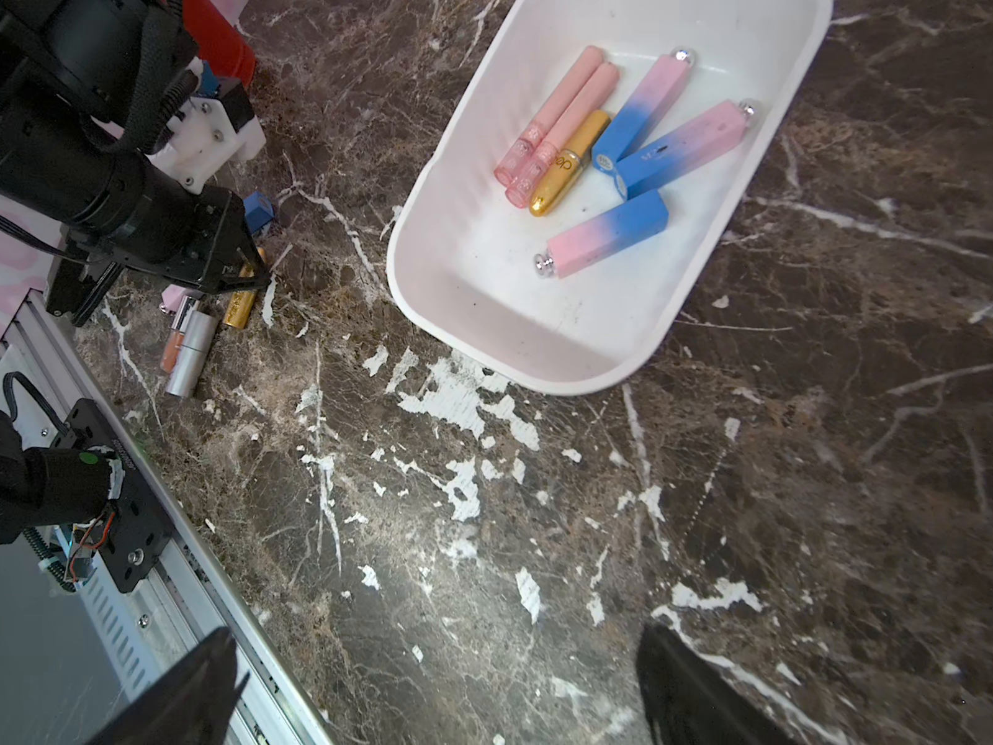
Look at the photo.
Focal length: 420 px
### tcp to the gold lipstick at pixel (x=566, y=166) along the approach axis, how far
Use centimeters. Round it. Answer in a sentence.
Counting only the direction the gripper points, the gold lipstick at pixel (x=566, y=166) is ahead of the jaw tips by 24 cm.

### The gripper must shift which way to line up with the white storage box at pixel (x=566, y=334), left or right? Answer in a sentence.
To bring the tool in line with the white storage box at pixel (x=566, y=334), nudge it right.

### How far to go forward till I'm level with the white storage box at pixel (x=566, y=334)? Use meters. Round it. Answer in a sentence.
Along the gripper's pointing direction, the white storage box at pixel (x=566, y=334) lies ahead of the fingertips by 0.19 m.

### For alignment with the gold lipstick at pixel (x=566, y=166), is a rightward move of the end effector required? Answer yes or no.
Yes

